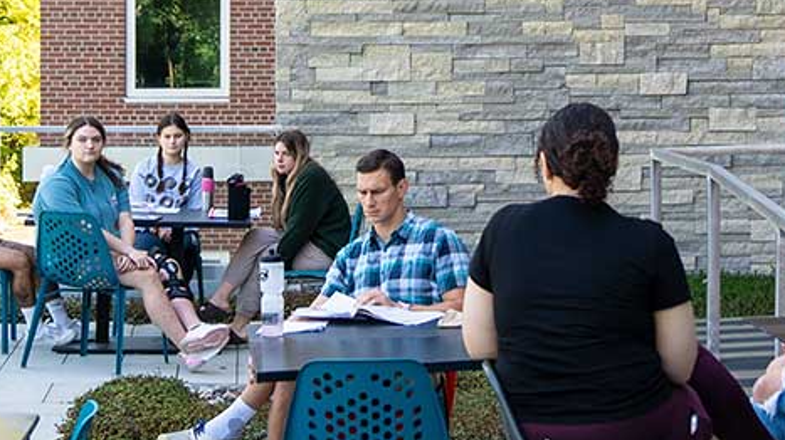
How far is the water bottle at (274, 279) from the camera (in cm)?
819.5
